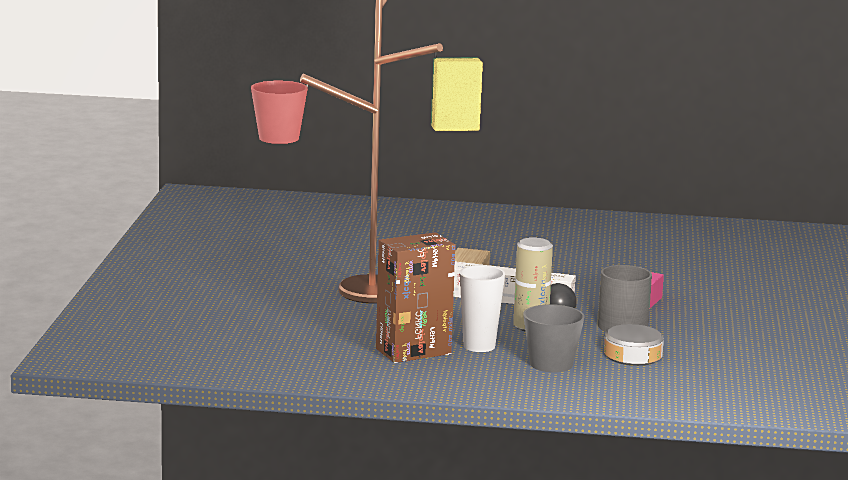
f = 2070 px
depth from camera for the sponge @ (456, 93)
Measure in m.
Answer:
3.01 m
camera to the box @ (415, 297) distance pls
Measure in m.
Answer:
2.93 m
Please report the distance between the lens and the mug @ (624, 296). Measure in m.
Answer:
3.07 m
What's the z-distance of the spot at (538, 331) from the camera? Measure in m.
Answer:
2.91 m
